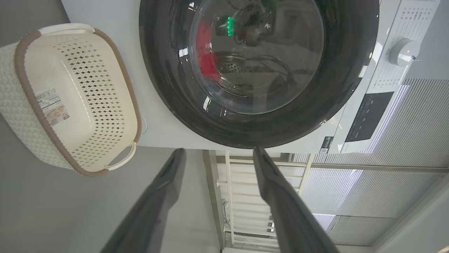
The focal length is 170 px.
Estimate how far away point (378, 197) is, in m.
2.024
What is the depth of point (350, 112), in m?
0.456
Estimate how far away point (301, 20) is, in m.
0.365
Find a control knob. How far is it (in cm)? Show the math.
Pixel: (403, 52)
Opposite edges: (400, 66), (408, 38)
Apparent span = sqrt((408 - 400)^2 + (66 - 38)^2) = 29 px
Real span ≈ 5.7 cm
Depth = focal length * real span / apparent span = 170 * 5.7 / 29 = 33.4 cm
